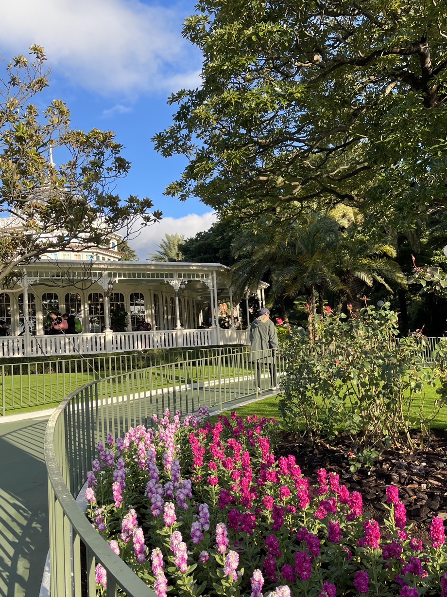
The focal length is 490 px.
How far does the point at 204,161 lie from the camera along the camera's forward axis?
1069 cm

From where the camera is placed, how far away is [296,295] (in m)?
27.2

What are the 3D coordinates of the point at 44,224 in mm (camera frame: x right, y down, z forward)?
(-5337, -2209, 14583)

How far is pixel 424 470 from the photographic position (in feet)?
13.9

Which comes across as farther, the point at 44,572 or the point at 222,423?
the point at 222,423

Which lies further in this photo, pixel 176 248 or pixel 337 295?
pixel 176 248

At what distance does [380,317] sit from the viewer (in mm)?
5782

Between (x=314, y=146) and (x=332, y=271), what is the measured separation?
42.9 feet

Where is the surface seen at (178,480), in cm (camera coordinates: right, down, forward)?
(-39, 158, 417)

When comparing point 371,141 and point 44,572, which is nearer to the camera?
point 44,572

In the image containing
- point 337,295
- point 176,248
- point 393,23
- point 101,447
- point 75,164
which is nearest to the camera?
point 101,447

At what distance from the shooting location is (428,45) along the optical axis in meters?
9.24

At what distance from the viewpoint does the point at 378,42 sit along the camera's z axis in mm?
9576

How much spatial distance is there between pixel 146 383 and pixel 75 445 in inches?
106

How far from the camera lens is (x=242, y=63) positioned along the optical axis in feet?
29.8

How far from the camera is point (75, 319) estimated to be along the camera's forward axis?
71.5 feet

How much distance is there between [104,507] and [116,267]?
1845 cm

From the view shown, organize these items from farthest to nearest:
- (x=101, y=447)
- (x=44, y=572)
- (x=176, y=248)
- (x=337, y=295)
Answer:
(x=176, y=248) → (x=337, y=295) → (x=101, y=447) → (x=44, y=572)

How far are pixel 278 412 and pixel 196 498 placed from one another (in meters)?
4.19

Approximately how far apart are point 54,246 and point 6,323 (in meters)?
10.4

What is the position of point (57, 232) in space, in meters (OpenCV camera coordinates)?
(-6.75, -2.68, 19.90)

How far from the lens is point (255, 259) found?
25.5m

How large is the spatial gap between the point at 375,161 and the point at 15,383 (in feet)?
40.0
